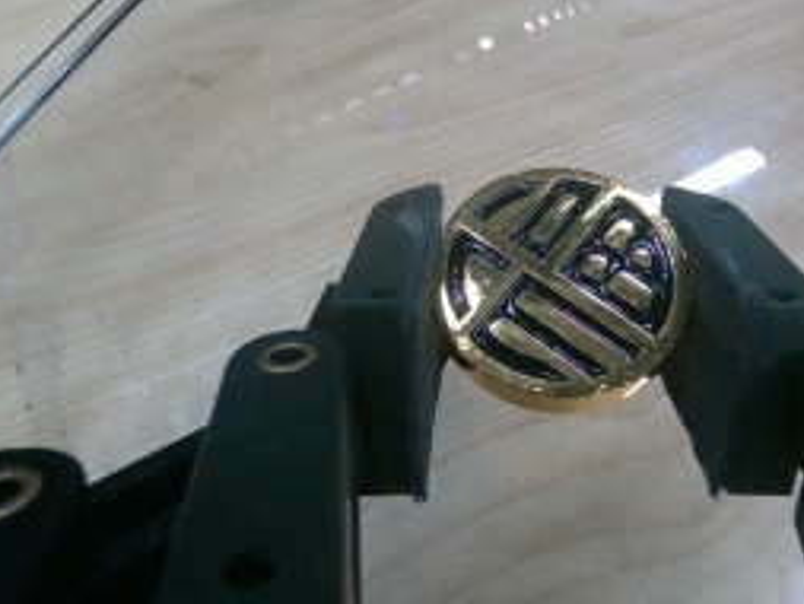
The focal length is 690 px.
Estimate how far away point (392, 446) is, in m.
0.08
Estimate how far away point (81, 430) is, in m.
0.16
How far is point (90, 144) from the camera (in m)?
0.20
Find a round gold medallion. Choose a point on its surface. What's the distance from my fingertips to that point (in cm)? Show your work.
Where the fingertips would meet: at (545, 268), depth ≈ 11.4 cm
Round gold medallion: at (564, 278), depth ≈ 9.2 cm
Forward = object depth - fingertip depth = 9.2 - 11.4 = -2.2 cm
Right of the fingertips ≈ 0.1 cm
Down from the fingertips ≈ 0.0 cm
Distance = √(forward² + right² + down²) = √((-2.2)² + 0.1² + 0.0²) = 2.2 cm
